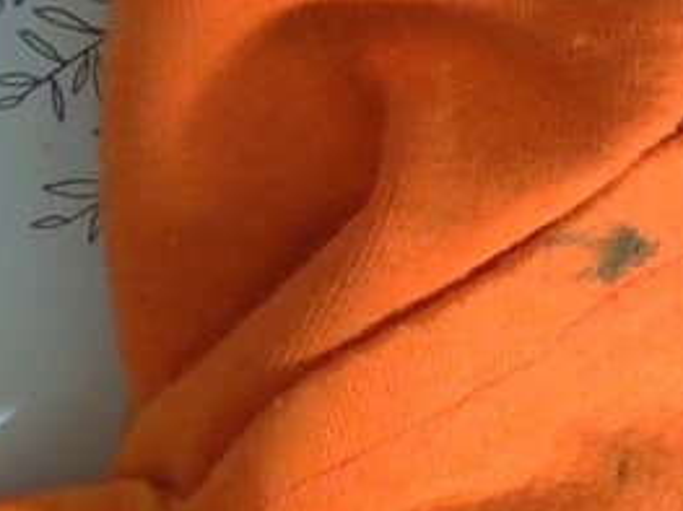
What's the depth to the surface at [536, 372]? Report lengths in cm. around 10 centimeters
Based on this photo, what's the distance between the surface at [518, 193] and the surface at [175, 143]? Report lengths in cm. around 3 centimeters
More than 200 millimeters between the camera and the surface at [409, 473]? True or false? false
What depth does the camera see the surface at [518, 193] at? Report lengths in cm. around 9 centimeters
